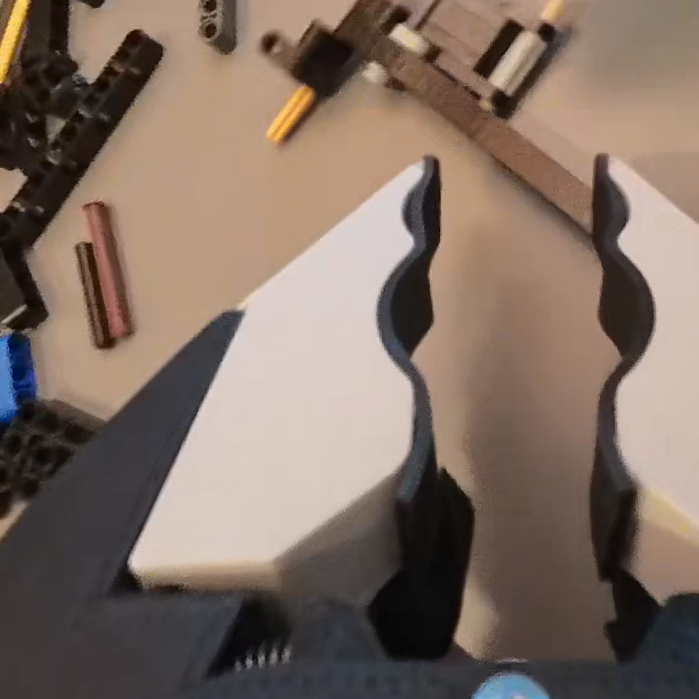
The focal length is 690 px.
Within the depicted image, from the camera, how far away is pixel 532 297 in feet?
0.517

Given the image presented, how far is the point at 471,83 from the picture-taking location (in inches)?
6.35

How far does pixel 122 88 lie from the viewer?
0.210 meters

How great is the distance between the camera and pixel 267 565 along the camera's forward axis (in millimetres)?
70

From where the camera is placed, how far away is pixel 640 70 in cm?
14.9

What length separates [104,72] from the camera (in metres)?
0.212

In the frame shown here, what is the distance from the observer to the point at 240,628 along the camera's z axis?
0.223 feet

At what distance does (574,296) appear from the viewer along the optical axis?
0.502 ft

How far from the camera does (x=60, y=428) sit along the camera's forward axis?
0.667ft
